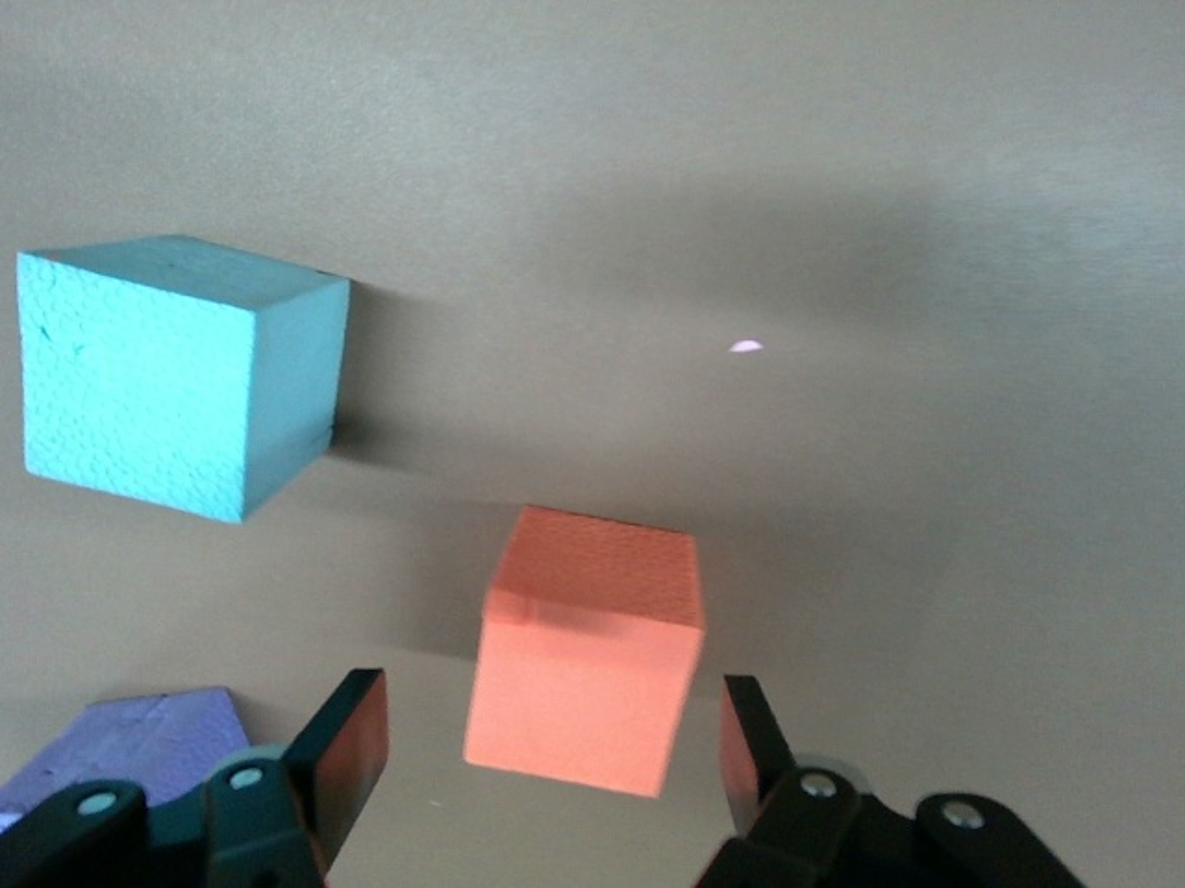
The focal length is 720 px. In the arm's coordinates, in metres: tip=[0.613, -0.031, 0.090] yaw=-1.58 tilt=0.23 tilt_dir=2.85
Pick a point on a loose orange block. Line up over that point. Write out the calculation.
Loose orange block: at (589, 648)
Spot straight below the gripper: (569, 636)
Error right in the image: about 0.006 m
Error up in the image: about -0.004 m
Image right, in the arm's axes = (cos(yaw), sin(yaw)) = (cos(-1.58), sin(-1.58)) = (-0.009, -1.000)
Image up, in the arm's axes = (-sin(yaw), cos(yaw)) = (1.000, -0.009)
Move = error right * image right + error up * image up = 0.006 * (-0.009, -1.000) + (-0.004) * (1.000, -0.009) = (-0.004, -0.006) m
Target = tip + move = (0.613, -0.031) + (-0.004, -0.006) = (0.609, -0.037) m
Distance to move = sqrt((-0.004)^2 + (-0.006)^2) = 0.007 m
Already lined up (within 0.02 m)? 0.007 < 0.02, so yes
